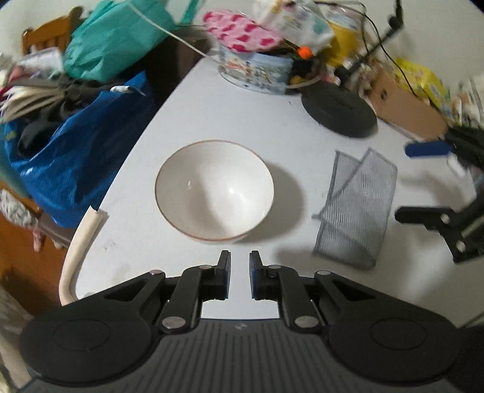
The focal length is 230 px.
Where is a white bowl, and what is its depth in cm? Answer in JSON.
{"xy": [215, 190], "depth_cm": 25.8}
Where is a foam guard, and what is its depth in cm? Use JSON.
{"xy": [82, 238], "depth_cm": 21.6}
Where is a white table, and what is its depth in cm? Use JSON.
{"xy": [257, 121], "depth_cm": 36.1}
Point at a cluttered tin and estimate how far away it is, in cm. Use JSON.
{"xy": [257, 73], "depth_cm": 37.6}
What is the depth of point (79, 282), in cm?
19.6
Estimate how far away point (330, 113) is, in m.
0.356
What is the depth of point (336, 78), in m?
0.446
